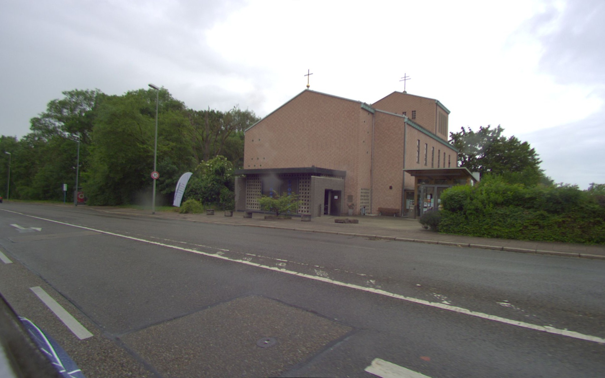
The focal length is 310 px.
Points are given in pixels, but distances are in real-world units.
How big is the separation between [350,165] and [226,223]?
13510 mm

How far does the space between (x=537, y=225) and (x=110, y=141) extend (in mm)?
35676

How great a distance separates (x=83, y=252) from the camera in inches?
312

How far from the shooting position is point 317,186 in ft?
81.8

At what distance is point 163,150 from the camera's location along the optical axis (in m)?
33.6

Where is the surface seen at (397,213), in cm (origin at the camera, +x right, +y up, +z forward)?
(887, -218, 2787)

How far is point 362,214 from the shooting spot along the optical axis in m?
27.5

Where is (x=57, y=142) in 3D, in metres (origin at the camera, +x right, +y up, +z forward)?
(-42.76, 7.88, 56.05)

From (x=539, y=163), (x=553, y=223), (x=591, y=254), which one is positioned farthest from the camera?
(x=539, y=163)

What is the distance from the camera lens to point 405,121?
91.6 ft

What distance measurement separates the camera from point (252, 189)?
3064 centimetres

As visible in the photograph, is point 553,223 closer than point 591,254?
No

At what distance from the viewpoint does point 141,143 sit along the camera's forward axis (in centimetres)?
3621

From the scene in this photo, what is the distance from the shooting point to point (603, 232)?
10272 mm

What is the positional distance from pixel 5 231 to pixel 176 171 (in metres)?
21.5

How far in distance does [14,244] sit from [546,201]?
17.5 meters

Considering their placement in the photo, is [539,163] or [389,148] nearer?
[389,148]

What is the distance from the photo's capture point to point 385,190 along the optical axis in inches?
1128

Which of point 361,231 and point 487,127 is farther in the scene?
point 487,127

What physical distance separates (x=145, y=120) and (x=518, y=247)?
35536 millimetres

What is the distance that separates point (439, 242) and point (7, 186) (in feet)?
335

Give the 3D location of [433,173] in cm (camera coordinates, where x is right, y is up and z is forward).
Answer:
(1065, 113, 2475)

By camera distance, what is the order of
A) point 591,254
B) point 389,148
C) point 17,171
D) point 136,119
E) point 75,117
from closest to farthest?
point 591,254
point 389,148
point 136,119
point 75,117
point 17,171
